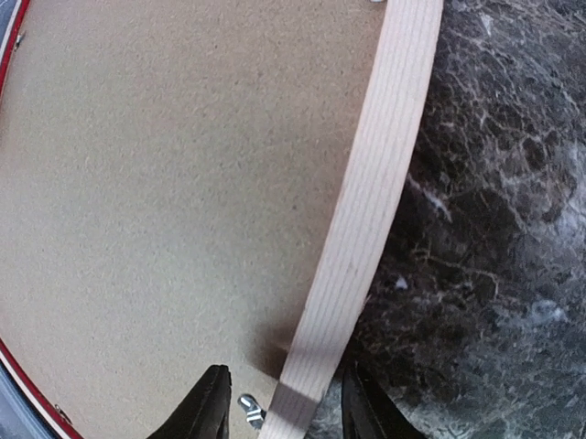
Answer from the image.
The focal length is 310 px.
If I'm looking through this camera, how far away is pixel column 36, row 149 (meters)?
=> around 0.159 meters
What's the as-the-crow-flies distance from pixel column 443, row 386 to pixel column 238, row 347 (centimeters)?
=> around 8.0 centimeters
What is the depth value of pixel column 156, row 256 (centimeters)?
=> around 12.5 centimeters
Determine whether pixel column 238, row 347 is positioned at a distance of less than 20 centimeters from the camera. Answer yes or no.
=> yes
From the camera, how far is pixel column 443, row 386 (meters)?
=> around 0.093 meters
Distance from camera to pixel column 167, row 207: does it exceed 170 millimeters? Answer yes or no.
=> no
